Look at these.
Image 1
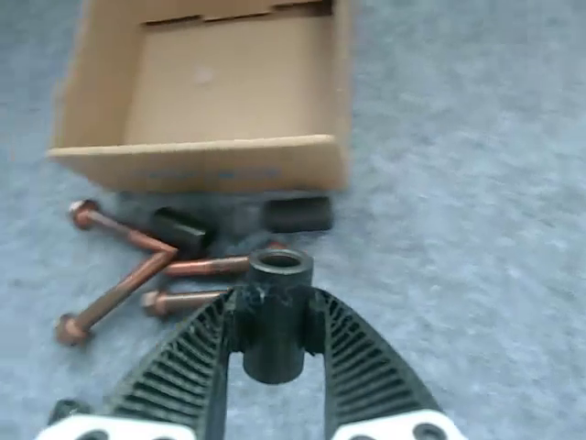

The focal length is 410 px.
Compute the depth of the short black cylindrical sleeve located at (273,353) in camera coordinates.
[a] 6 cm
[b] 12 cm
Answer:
b
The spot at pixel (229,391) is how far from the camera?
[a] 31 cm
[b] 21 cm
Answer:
b
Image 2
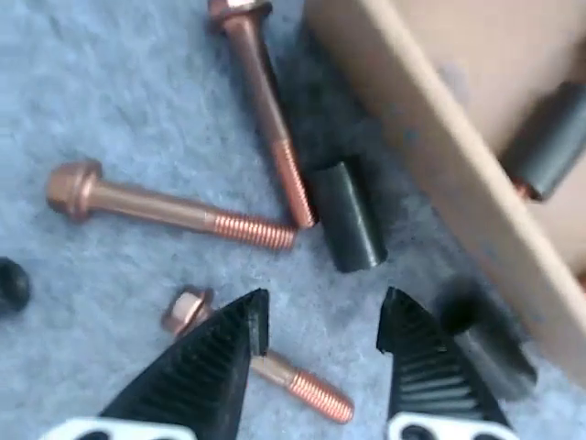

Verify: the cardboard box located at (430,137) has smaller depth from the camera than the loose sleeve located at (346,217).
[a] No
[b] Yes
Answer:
b
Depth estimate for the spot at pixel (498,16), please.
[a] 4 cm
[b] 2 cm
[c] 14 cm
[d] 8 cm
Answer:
c
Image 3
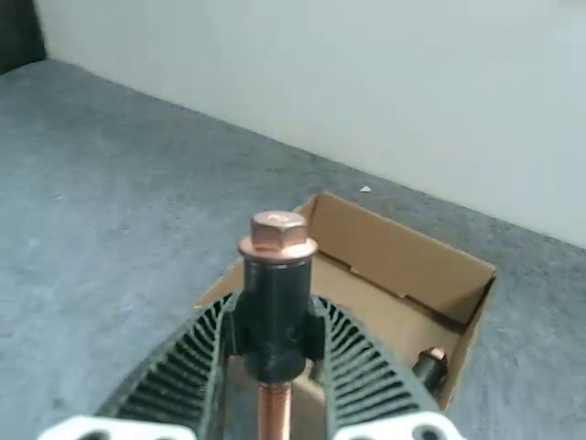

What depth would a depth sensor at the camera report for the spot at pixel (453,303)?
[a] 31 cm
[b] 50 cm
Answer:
a
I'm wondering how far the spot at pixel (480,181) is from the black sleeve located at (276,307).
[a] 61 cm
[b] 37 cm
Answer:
b
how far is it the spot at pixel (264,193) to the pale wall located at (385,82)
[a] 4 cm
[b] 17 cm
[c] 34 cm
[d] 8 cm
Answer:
b
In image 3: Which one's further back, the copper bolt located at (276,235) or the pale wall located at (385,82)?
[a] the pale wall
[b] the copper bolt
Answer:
a
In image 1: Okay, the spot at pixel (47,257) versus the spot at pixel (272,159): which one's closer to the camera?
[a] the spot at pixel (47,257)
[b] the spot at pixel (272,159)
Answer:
b
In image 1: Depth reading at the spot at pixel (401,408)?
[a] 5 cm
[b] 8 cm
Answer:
b
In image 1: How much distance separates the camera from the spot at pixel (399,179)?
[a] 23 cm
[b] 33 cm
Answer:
a
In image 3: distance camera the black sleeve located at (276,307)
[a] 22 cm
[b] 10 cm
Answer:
b
